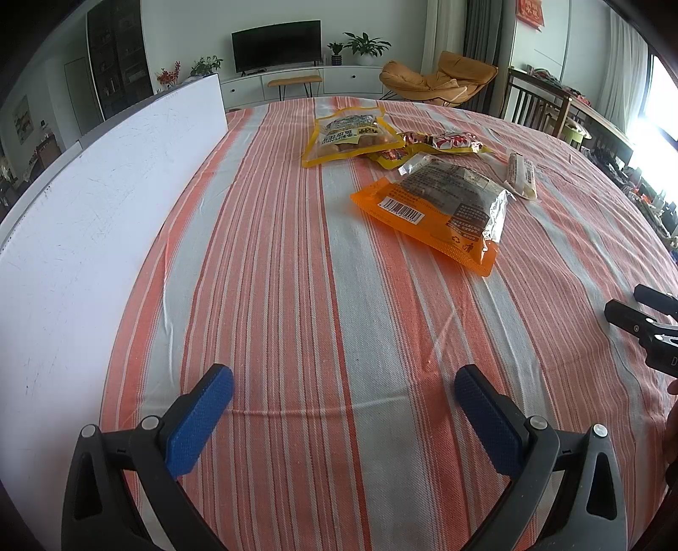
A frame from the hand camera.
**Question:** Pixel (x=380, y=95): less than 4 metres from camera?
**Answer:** yes

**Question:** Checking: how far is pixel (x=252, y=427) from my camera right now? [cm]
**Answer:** ~9.5 centimetres

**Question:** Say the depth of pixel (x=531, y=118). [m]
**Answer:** ~1.251 metres

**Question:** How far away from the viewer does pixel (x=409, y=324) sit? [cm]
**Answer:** ~12.4 centimetres

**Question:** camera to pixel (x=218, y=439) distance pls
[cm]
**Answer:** ~9.0 centimetres

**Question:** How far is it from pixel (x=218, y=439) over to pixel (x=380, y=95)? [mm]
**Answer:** ~2699 millimetres

